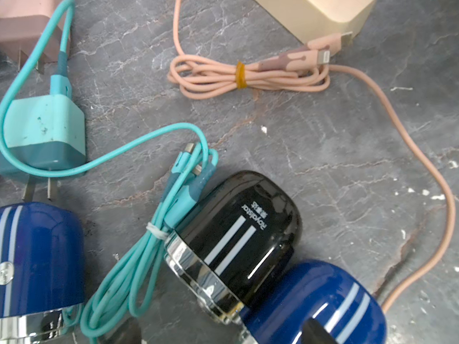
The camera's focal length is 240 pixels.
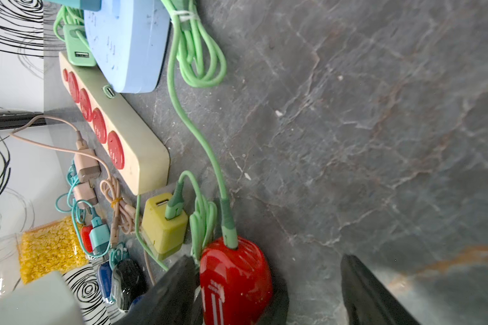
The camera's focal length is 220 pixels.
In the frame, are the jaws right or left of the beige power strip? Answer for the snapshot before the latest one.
left
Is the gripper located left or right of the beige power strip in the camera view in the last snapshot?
right
